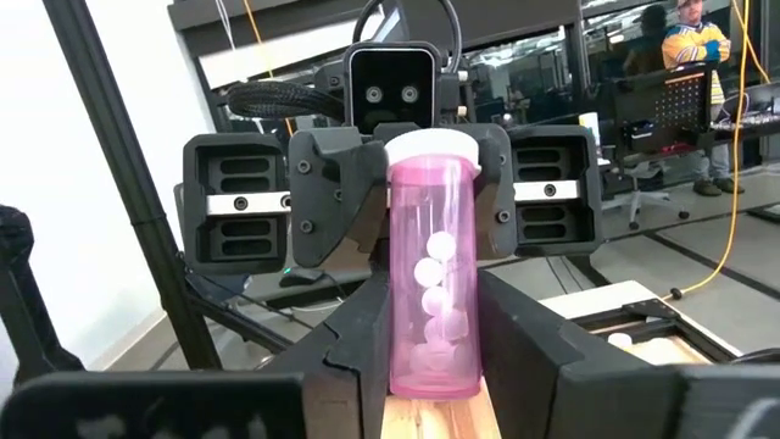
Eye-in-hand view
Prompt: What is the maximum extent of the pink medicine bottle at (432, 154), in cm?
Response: 6.5

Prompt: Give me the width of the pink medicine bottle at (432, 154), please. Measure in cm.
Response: 2.1

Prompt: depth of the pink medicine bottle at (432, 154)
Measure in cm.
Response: 10.0

